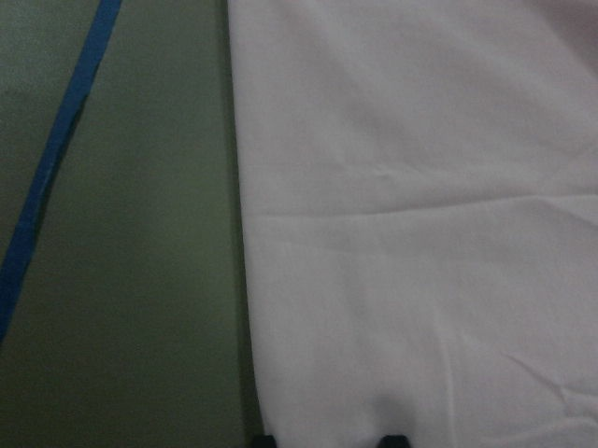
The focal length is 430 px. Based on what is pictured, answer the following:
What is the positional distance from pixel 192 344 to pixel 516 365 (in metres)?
0.126

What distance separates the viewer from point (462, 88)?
0.202 meters

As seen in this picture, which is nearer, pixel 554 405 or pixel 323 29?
pixel 554 405

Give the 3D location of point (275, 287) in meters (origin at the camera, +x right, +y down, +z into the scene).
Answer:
(-0.010, 0.025, 0.174)

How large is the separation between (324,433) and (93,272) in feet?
0.355

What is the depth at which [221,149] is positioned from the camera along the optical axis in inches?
7.44

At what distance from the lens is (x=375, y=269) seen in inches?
6.96

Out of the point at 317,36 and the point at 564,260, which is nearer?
the point at 564,260

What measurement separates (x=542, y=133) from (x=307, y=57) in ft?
0.371

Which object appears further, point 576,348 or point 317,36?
point 317,36

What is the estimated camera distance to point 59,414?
0.517ft

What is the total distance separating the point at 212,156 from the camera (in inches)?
7.40

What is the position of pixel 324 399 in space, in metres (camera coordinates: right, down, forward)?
(0.009, 0.065, 0.163)

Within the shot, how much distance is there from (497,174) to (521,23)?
84 millimetres

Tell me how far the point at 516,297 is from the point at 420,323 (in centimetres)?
4.2

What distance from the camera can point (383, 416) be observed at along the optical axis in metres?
0.162

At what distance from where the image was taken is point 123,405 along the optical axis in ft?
0.524

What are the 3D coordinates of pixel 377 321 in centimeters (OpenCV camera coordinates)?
(3.0, 3.7, 17.1)

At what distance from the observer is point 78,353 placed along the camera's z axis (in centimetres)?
16.4

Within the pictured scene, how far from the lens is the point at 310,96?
197mm

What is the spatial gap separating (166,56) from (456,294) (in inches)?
6.49
